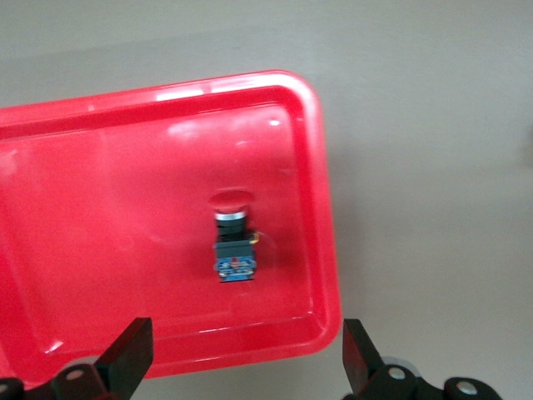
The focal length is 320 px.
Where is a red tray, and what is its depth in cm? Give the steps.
Pixel: (100, 167)
Endpoints: (146, 88), (174, 375)
Apparent size = √((174 − 146)² + (375 − 88)²) = 288 px
True size ≈ 26.4 cm
Depth = focal length × true size ÷ apparent size = 320 × 26.4 ÷ 288 = 29.3 cm
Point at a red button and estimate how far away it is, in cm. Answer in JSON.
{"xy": [235, 242], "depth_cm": 28.3}
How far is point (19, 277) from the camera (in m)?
0.312
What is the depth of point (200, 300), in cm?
32.6
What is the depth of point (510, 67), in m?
0.288
